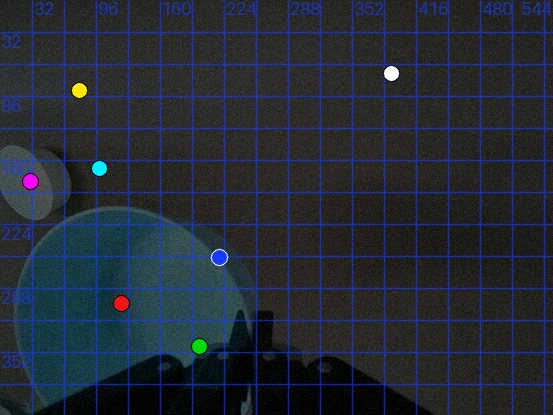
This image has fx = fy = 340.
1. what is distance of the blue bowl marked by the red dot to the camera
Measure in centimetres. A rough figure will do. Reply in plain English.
20 cm, roughly.
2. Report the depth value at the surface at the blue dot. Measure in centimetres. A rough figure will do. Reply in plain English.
Roughly 14 cm from the viewpoint.
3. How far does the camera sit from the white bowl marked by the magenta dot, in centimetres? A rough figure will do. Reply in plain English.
It's 54 cm away.
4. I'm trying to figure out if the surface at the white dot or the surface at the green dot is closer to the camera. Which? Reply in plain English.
It's the surface at the green dot.
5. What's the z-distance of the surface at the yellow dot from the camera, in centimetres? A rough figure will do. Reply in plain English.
Approximately 48 cm.
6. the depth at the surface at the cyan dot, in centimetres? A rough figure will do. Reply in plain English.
That's 51 cm.
